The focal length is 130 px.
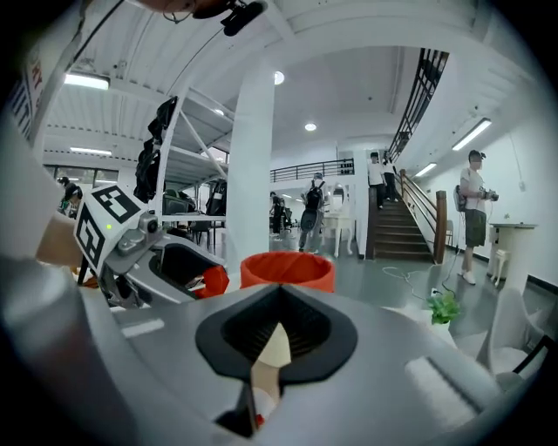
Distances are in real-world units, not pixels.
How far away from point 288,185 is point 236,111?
566.0cm

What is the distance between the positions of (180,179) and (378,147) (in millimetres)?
7749

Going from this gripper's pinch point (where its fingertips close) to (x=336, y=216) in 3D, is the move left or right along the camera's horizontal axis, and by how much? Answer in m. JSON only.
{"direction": "right", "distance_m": 1.069}

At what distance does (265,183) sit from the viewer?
0.977m

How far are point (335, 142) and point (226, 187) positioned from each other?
6.934m

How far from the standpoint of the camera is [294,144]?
633.9cm

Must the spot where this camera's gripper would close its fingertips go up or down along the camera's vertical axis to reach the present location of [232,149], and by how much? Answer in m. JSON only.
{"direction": "up", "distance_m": 0.577}

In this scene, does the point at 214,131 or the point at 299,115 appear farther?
the point at 299,115

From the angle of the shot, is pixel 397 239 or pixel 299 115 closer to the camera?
pixel 397 239

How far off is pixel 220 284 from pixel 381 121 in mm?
7486

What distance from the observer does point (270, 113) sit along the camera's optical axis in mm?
967

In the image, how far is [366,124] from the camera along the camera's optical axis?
4.530m

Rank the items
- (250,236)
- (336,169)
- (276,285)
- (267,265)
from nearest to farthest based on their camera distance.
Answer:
1. (276,285)
2. (267,265)
3. (250,236)
4. (336,169)

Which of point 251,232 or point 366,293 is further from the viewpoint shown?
point 366,293

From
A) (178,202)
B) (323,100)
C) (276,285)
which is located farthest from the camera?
(323,100)

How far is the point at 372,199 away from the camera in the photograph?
2.049 meters

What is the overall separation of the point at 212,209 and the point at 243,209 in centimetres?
30.6

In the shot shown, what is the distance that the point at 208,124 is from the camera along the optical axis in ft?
3.110

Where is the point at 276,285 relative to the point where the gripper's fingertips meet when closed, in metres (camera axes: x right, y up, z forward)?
(0.003, -0.001, -0.006)

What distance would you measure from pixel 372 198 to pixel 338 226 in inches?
31.55

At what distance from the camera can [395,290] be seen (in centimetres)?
109.0

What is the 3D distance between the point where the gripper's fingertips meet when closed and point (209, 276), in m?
0.122

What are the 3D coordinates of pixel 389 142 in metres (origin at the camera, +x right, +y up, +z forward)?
(5.143, 3.696, 4.711)

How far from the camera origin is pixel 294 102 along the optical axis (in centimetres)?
412.4

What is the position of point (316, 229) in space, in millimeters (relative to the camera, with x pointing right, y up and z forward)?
(684, -205, 2581)

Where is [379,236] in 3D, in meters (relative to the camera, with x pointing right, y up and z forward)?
(2.085, -0.367, 2.418)

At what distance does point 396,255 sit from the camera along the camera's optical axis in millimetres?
1956
